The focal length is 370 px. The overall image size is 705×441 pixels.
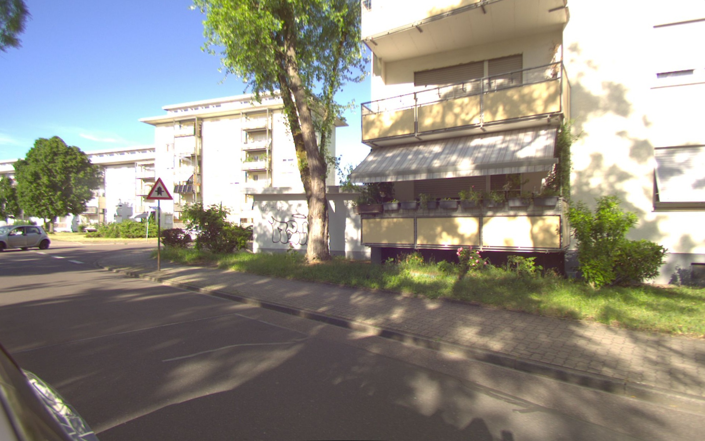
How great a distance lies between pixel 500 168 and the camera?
7.49 metres

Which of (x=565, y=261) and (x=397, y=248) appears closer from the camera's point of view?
(x=565, y=261)

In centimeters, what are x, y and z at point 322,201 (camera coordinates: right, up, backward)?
(-79, 57, -1181)

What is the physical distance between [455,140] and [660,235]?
4.96 m

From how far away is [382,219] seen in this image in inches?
380

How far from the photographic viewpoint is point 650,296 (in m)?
6.34

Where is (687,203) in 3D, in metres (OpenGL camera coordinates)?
(7.51, 0.35, -8.07)

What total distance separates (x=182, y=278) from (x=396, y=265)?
6.09m

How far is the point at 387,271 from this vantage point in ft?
28.6

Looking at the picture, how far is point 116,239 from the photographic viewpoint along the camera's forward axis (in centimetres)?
3245

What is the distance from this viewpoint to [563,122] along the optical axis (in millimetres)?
7950

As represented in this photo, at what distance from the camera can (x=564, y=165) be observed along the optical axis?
7.40 m

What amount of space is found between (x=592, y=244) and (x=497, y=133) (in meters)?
3.09

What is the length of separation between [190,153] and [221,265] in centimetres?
4638

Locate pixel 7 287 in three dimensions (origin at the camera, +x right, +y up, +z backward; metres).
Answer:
(-8.45, -1.65, -9.12)

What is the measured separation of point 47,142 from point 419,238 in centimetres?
5285

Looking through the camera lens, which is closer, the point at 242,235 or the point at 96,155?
the point at 242,235

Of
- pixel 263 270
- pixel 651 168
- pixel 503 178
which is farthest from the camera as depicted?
pixel 263 270

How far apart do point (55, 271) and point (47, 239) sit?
41.8 ft

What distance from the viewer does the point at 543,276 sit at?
737 cm

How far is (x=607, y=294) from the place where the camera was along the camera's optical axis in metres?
6.24

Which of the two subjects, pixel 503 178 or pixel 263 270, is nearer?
pixel 503 178

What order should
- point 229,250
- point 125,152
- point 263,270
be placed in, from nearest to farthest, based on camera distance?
point 263,270, point 229,250, point 125,152
